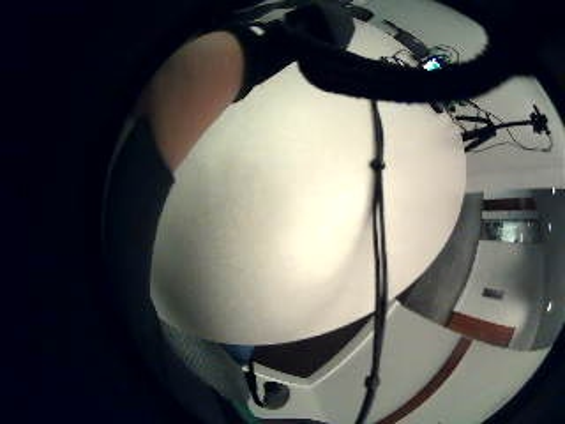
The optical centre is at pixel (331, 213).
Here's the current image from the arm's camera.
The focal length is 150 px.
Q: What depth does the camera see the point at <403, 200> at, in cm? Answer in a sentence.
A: Looking through the camera, the point at <403, 200> is about 15.8 cm away.
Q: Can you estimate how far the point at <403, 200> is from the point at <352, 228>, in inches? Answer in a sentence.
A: The straight-line distance between the point at <352, 228> and the point at <403, 200> is 3.1 in.
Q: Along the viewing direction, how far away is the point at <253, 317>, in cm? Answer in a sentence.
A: Measured from the camera, the point at <253, 317> is 8.7 cm away.
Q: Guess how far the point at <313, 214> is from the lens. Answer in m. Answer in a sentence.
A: Relative to the camera, the point at <313, 214> sits at a depth of 0.115 m.
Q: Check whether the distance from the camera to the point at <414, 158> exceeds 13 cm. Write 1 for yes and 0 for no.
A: 1
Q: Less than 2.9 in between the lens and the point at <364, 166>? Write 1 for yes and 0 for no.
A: 0
